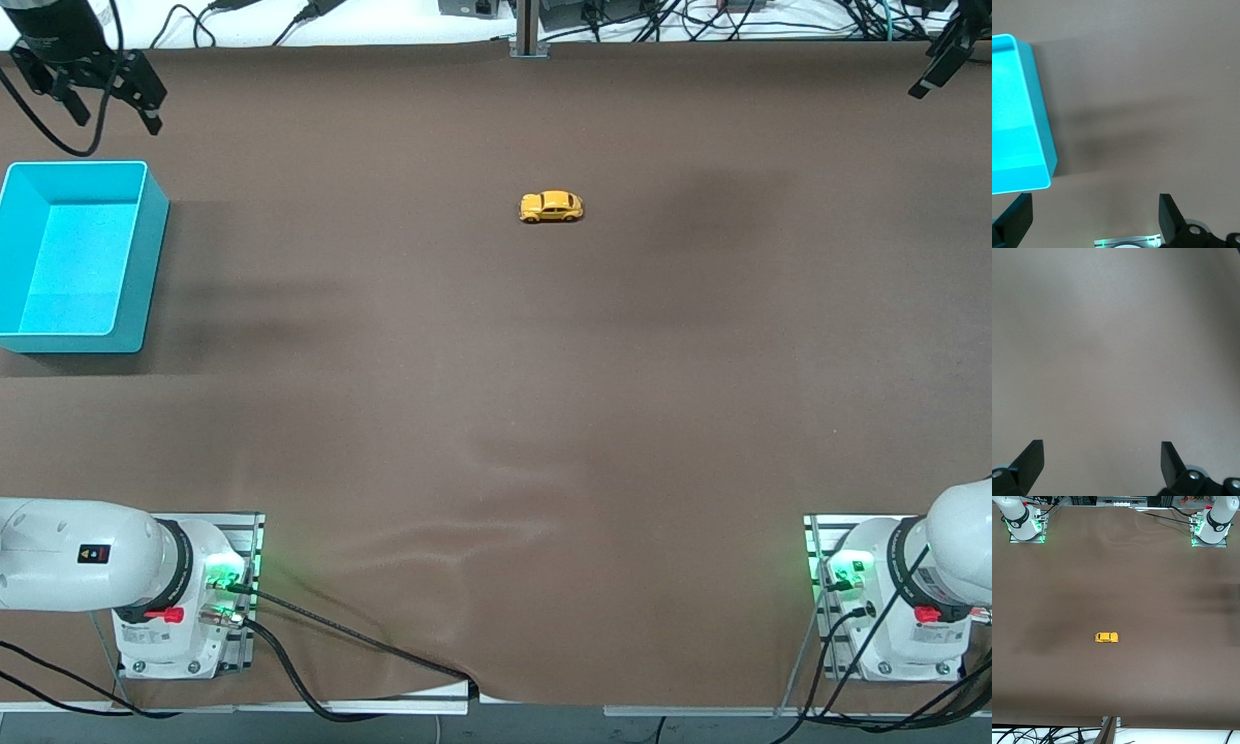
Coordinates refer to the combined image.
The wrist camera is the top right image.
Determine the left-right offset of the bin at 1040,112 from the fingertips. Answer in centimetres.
Left: 14.3 centimetres.

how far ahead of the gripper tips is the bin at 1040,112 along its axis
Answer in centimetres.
Around 31.1 centimetres.

